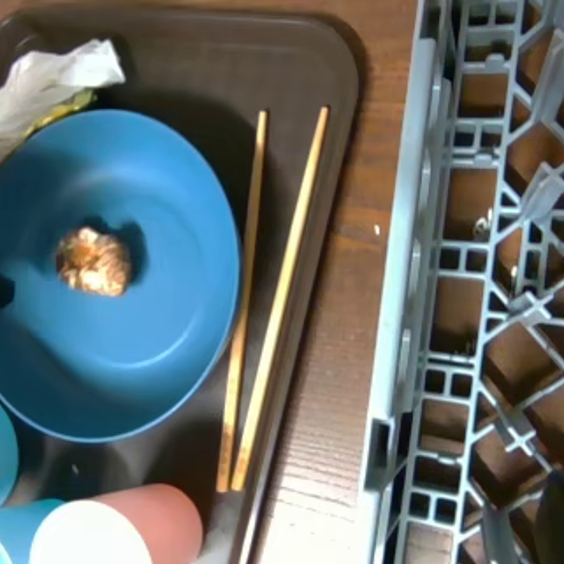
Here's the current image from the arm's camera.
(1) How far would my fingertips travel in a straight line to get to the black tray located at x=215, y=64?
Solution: 34.6 centimetres.
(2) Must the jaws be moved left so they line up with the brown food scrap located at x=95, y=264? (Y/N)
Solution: Y.
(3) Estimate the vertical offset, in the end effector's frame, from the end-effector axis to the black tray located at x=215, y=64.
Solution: 6.5 centimetres up.
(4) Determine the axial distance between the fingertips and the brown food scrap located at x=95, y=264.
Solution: 27.6 centimetres.
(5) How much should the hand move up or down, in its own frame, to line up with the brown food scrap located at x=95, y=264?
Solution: 5.3 centimetres down.
